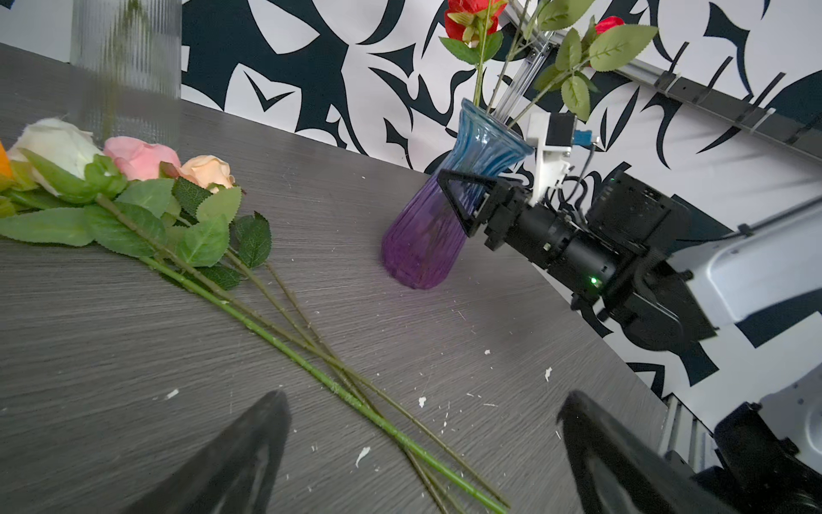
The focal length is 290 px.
Query: Along the gripper's forward direction, how far do the fingertips have left to the vase at pixel (424, 240)?
(a) 936 millimetres (b) 509 millimetres (c) 1722 millimetres (d) 277 millimetres
Result: d
Query: Relative to where the hand is now, is the green rose stem at pixel (335, 388) left or right?
(a) right (b) left
Result: b
Query: My fingers vs the vase at pixel (424, 240): how far apart, left to right?
Result: Right 8 millimetres
